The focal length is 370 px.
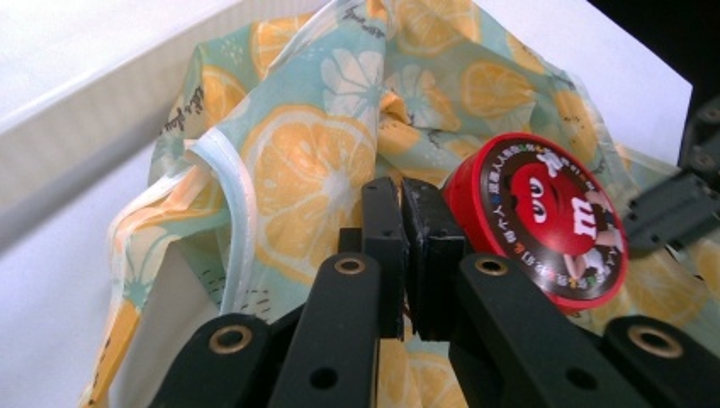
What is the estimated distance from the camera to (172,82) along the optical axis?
0.162 metres

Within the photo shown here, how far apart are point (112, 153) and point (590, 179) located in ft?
0.633

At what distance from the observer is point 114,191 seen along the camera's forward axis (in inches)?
5.87

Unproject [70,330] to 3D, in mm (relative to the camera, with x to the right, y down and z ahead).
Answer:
(-99, 43, 125)

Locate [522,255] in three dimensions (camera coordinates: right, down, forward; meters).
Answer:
(0.048, 0.015, 0.110)

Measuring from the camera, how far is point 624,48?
1.191 ft

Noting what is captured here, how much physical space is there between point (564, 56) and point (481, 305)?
330mm

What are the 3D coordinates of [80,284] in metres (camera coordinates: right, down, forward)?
(-0.101, 0.029, 0.132)

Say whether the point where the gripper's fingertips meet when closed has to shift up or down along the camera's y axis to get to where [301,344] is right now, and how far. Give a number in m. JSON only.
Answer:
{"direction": "down", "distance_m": 0.019}

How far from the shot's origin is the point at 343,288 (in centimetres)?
6.7

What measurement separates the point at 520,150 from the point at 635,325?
82 millimetres

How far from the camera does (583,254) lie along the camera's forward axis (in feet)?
0.386

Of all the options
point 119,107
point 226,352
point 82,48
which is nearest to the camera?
point 226,352

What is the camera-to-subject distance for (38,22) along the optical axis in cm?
16.7

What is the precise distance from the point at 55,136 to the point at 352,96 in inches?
4.12

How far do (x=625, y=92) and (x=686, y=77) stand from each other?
141 mm

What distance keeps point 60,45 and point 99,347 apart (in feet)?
0.447

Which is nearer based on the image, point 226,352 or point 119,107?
point 226,352

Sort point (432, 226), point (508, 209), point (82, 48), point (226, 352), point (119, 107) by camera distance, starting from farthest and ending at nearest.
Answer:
point (82, 48) > point (119, 107) > point (508, 209) > point (432, 226) > point (226, 352)

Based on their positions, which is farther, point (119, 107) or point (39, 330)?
point (119, 107)

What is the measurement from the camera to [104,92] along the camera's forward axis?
133mm

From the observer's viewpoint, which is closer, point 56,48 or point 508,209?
point 508,209

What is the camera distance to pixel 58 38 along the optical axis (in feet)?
0.549

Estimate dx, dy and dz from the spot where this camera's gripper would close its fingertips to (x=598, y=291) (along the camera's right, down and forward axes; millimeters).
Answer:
(65, 26, 4)

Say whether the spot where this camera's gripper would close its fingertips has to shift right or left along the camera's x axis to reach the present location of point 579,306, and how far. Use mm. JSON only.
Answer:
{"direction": "right", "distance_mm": 57}

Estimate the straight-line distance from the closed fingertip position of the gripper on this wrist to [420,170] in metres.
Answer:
0.077

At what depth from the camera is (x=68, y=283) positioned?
0.429ft
